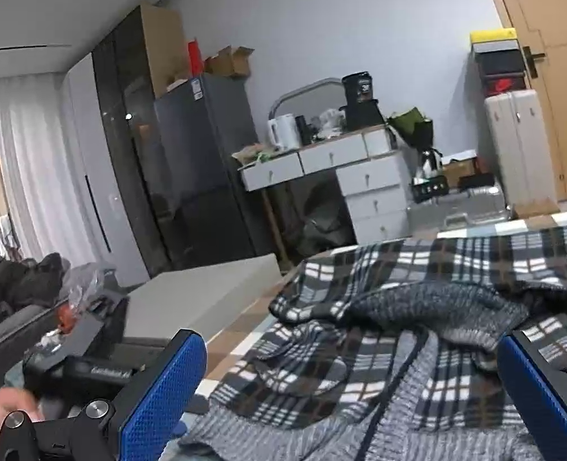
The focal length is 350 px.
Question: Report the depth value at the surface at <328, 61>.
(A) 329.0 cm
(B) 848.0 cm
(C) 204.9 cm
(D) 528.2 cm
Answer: (C) 204.9 cm

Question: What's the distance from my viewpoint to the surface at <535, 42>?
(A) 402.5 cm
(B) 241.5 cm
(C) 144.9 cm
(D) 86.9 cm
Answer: (C) 144.9 cm

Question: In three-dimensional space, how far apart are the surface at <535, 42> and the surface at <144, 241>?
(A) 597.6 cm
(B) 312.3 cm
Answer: (B) 312.3 cm

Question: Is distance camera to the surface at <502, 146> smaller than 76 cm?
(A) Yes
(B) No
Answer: (B) No

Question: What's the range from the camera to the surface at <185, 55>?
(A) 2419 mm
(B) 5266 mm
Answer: (A) 2419 mm

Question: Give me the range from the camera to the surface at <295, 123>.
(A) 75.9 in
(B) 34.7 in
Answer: (A) 75.9 in

